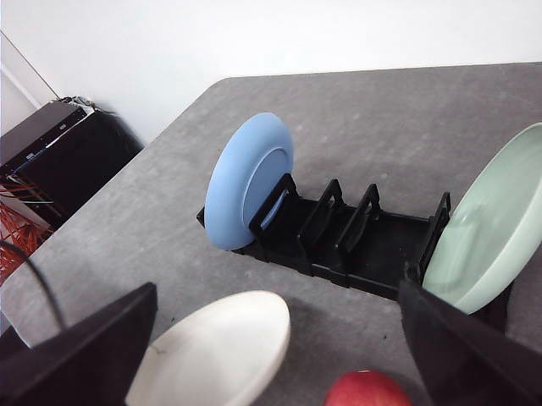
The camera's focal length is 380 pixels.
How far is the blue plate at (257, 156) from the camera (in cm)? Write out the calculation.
Real span ≈ 18.4 cm
Opposite edges: (211, 242), (280, 119)
Apparent span = √((280 - 211)² + (242 - 119)²) = 141 px
Depth = focal length · real span / apparent span = 380 · 18.4 / 141 = 49.6 cm
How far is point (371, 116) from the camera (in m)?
0.702
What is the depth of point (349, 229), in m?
0.449
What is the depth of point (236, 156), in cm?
44.6
